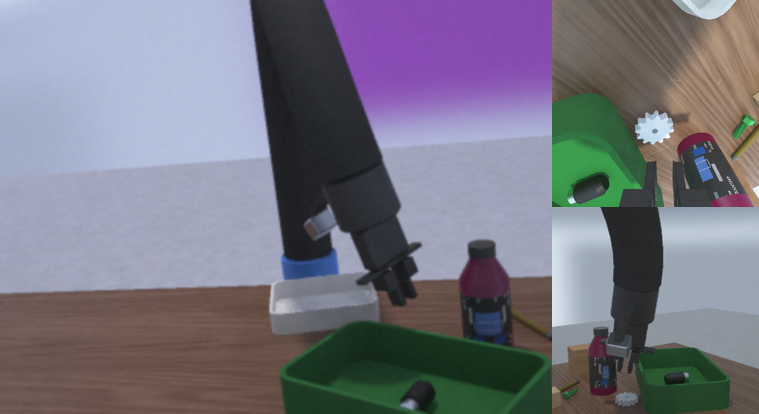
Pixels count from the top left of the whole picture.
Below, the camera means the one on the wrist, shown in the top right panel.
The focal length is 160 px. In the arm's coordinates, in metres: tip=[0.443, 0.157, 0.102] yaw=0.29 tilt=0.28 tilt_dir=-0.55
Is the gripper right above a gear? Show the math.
Gear: pixel (653, 124)
Going straight down, the gripper lands at: (654, 120)
Error right in the image ~ 0.000 m
Error up in the image ~ -0.005 m
Image right, in the arm's axes = (cos(yaw), sin(yaw)) = (cos(0.29), sin(0.29)) = (0.958, 0.286)
Image up, in the arm's axes = (-sin(yaw), cos(yaw)) = (-0.286, 0.958)
Move = error right * image right + error up * image up = 0.000 * (0.958, 0.286) + (-0.005) * (-0.286, 0.958) = (0.001, -0.005) m
Goal = tip + move = (0.443, 0.157) + (0.001, -0.005) = (0.444, 0.152) m
Length of the move = sqrt(0.001**2 + (-0.005)**2) = 0.005 m
Lined up (within 0.02 m)? 0.005 < 0.02, so yes
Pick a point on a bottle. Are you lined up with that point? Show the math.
Bottle: pixel (711, 171)
Going straight down, the gripper lands at: (654, 120)
Error right in the image ~ 0.052 m
Error up in the image ~ -0.040 m
Image right, in the arm's axes = (cos(yaw), sin(yaw)) = (cos(0.29), sin(0.29)) = (0.958, 0.286)
Image up, in the arm's axes = (-sin(yaw), cos(yaw)) = (-0.286, 0.958)
Move = error right * image right + error up * image up = 0.052 * (0.958, 0.286) + (-0.040) * (-0.286, 0.958) = (0.061, -0.023) m
Goal = tip + move = (0.443, 0.157) + (0.061, -0.023) = (0.504, 0.134) m
Length of the move = sqrt(0.061**2 + (-0.023)**2) = 0.065 m
Lined up (within 0.02 m)? 0.065 >= 0.02, so no
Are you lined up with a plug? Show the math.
Plug: pixel (588, 189)
Going straight down, the gripper lands at: (654, 120)
Error right in the image ~ -0.086 m
Error up in the image ~ -0.085 m
Image right, in the arm's axes = (cos(yaw), sin(yaw)) = (cos(0.29), sin(0.29)) = (0.958, 0.286)
Image up, in the arm's axes = (-sin(yaw), cos(yaw)) = (-0.286, 0.958)
Move = error right * image right + error up * image up = -0.086 * (0.958, 0.286) + (-0.085) * (-0.286, 0.958) = (-0.058, -0.106) m
Goal = tip + move = (0.443, 0.157) + (-0.058, -0.106) = (0.385, 0.051) m
Length of the move = sqrt((-0.058)**2 + (-0.106)**2) = 0.121 m
Lined up (within 0.02 m)? 0.121 >= 0.02, so no
